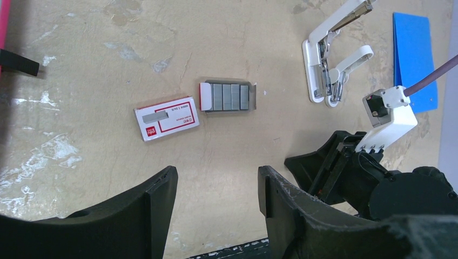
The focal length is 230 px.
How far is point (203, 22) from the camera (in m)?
0.297
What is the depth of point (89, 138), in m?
0.246
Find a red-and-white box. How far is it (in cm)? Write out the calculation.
Position in the image: (166, 118)
Opposite edges: (139, 125), (196, 110)
Apparent size = √((196 − 139)² + (125 − 110)²) = 59 px
Actual size ≈ 6.7 cm
Distance from the camera = focal length × actual size / apparent size = 230 × 6.7 / 59 = 26.1 cm
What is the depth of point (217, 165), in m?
0.322
